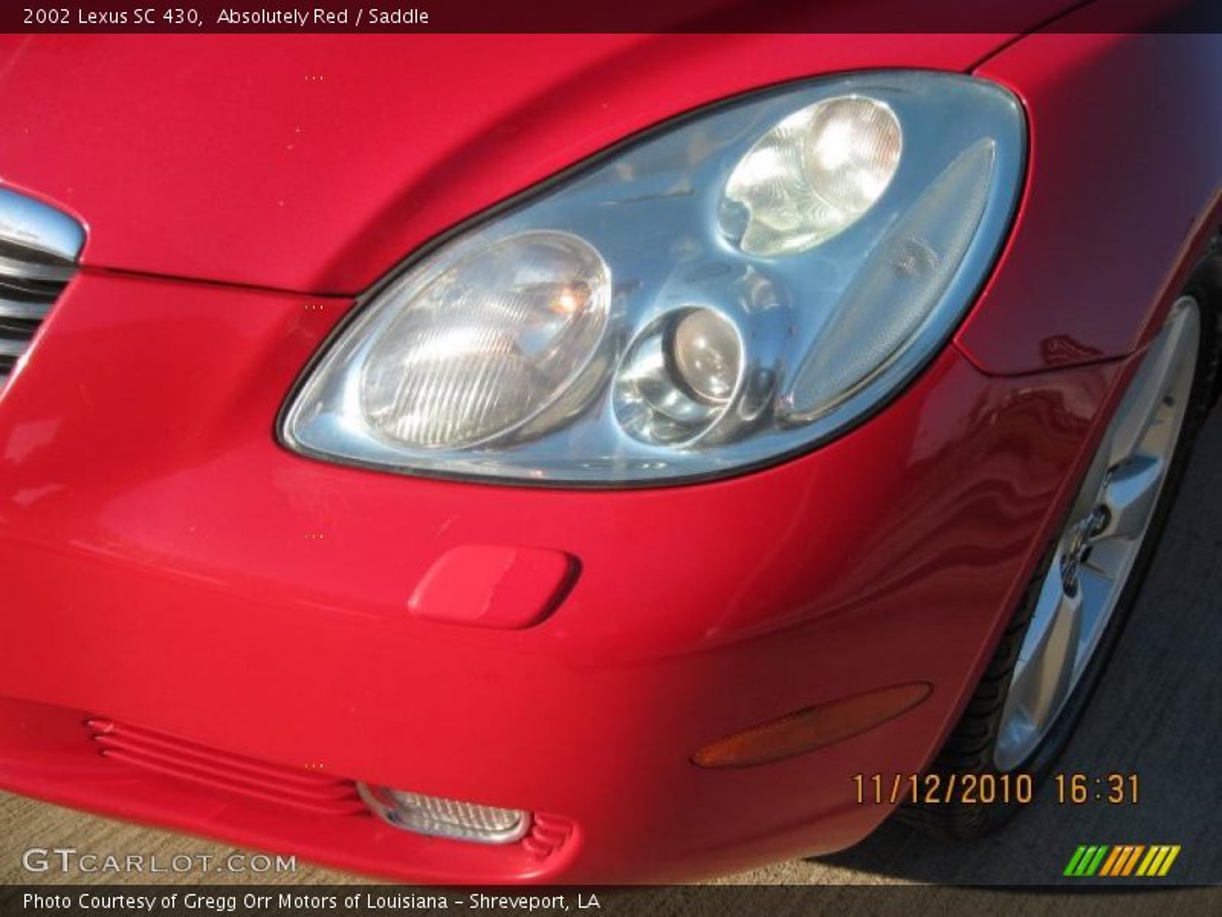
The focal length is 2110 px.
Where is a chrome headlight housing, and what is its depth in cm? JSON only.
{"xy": [685, 292], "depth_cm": 150.3}
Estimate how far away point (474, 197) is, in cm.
152.9
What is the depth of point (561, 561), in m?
1.44
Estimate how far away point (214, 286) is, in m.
1.52
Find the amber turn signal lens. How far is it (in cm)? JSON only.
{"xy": [811, 728], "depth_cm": 154.6}
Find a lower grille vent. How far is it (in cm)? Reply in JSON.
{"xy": [226, 771], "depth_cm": 162.7}
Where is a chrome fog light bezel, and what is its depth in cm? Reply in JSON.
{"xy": [436, 824], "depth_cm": 163.6}
